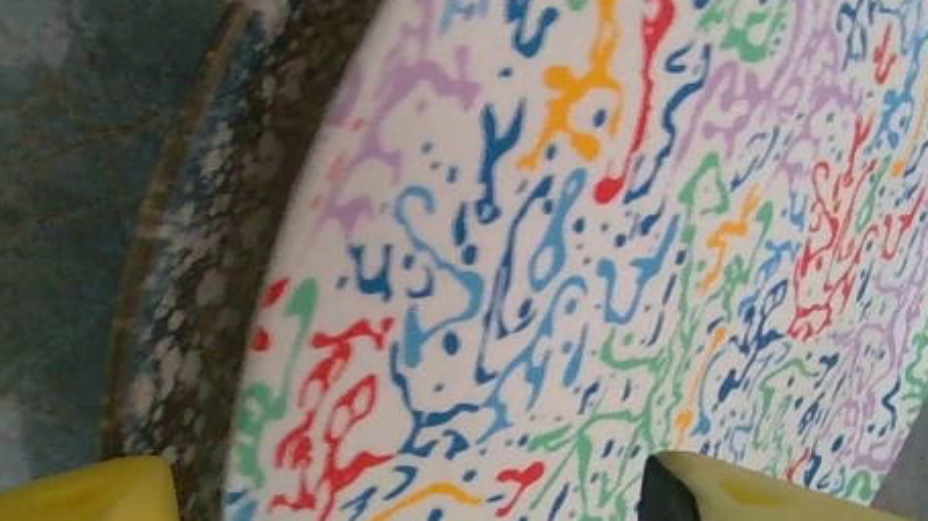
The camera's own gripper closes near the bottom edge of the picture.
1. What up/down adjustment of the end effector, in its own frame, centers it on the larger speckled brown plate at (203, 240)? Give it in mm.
Up 27mm
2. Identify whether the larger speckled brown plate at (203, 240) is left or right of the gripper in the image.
Left
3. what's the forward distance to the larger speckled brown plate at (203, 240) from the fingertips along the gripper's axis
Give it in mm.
13mm
